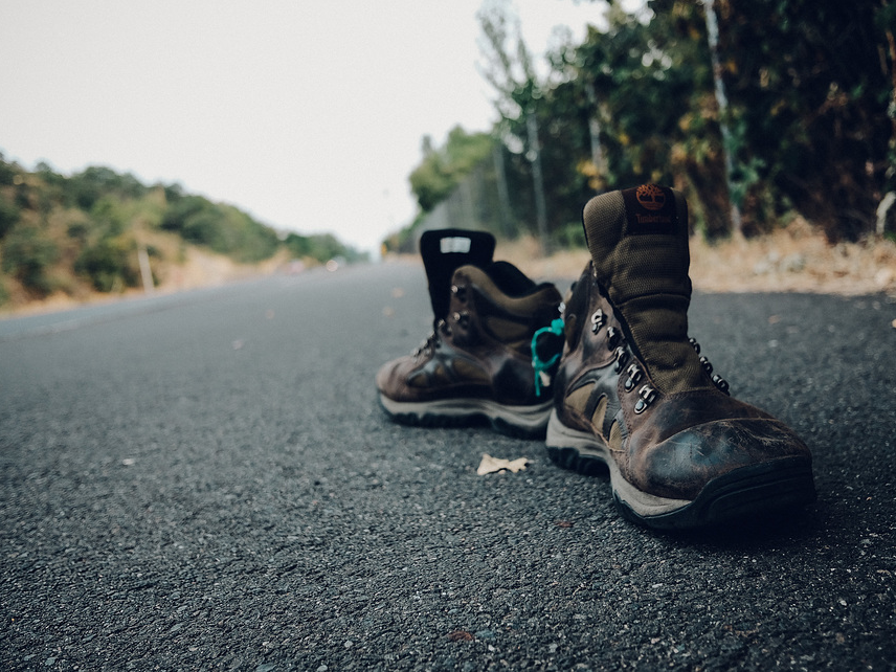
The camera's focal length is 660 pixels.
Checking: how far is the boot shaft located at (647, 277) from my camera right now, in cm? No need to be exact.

~48 centimetres.

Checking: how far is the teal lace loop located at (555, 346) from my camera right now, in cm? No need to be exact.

~65 centimetres.

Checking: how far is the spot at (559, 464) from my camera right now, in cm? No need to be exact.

~56 centimetres.

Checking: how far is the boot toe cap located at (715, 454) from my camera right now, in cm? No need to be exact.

~41 centimetres.

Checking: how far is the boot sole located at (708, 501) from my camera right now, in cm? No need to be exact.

~40 centimetres.

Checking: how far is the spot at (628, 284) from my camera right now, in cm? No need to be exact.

~48 centimetres.

